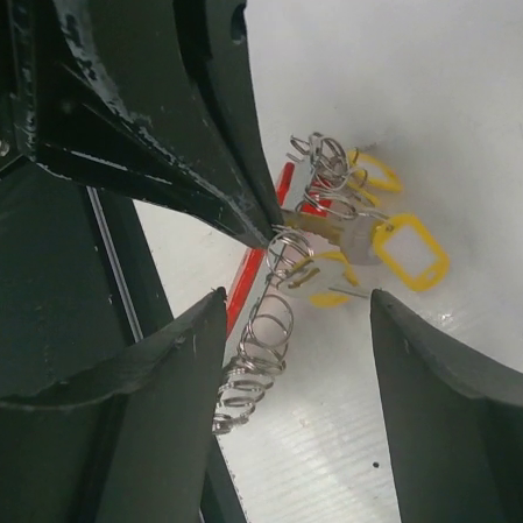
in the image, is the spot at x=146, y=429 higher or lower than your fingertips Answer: Lower.
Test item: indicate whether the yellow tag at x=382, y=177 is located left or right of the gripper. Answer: Right.
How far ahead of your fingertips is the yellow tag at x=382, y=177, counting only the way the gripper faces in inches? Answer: Approximately 4.1 inches.
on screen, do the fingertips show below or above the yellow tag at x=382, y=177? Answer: Below.
